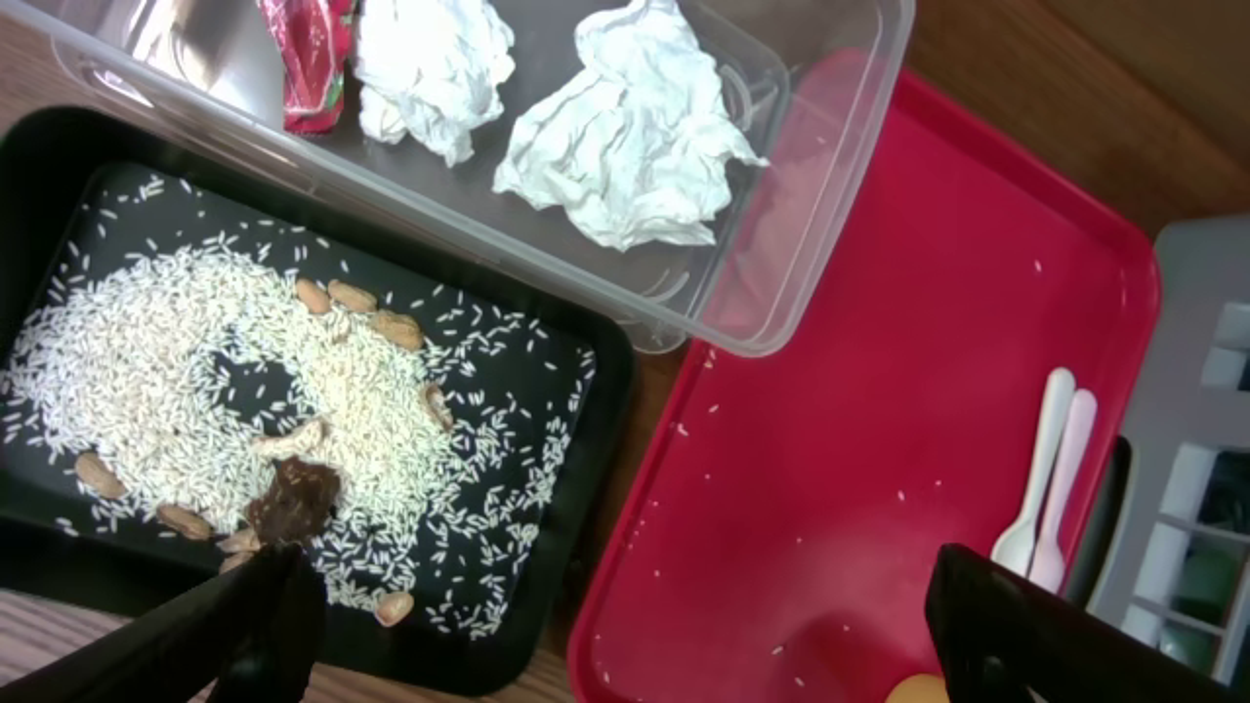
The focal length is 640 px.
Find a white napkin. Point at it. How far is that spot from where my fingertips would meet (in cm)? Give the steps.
Where the fingertips would meet: pixel (619, 577), depth ≈ 9.5 cm
White napkin: pixel (432, 41), depth ≈ 30.3 cm
Forward = object depth - fingertip depth = 30.3 - 9.5 = 20.8 cm
Right of the fingertips ≈ -9.2 cm
Down from the fingertips ≈ -18.3 cm
Total distance = √(forward² + right² + down²) = √(20.8² + (-9.2)² + (-18.3)²) = 29.2 cm
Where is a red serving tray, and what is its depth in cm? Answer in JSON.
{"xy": [840, 452], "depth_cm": 37.9}
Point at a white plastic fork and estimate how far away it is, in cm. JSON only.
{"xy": [1012, 547], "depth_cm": 40.2}
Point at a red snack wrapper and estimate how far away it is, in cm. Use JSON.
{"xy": [305, 47], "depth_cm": 29.3}
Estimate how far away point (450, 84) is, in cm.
30.3
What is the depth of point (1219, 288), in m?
0.404
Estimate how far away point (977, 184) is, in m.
0.405
